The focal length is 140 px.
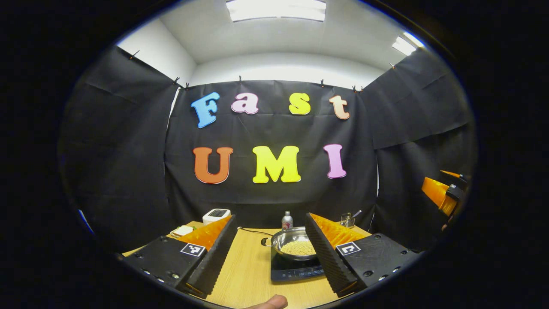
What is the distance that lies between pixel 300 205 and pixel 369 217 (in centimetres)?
66.6

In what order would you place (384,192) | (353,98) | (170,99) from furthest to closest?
1. (353,98)
2. (170,99)
3. (384,192)

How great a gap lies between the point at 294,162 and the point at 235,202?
1.834ft

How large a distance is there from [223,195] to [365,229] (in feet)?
4.079

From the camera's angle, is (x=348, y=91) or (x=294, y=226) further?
(x=348, y=91)

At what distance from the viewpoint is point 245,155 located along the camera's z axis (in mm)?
1009

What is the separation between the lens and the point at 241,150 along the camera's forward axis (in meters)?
1.015

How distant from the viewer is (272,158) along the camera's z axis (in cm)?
102.0

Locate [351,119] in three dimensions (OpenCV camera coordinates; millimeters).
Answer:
(702, -378, 1063)

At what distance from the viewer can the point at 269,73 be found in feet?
4.797

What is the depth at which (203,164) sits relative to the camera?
0.951 m

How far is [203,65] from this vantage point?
63.75 inches

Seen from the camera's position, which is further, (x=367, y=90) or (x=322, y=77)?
(x=322, y=77)

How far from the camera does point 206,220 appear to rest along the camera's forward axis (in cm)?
57.7

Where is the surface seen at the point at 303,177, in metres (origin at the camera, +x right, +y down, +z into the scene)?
(0.217, 0.175, 0.986)

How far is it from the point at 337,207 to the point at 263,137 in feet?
2.783

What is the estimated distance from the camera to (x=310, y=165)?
1006mm

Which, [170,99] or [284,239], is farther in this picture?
[170,99]

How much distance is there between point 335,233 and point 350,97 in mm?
1484

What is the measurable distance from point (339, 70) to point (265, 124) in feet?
5.231

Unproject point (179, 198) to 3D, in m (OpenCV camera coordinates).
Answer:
(-0.747, 0.371, 0.851)

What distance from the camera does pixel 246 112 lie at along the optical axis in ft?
3.561

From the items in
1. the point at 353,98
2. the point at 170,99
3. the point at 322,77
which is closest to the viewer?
the point at 170,99
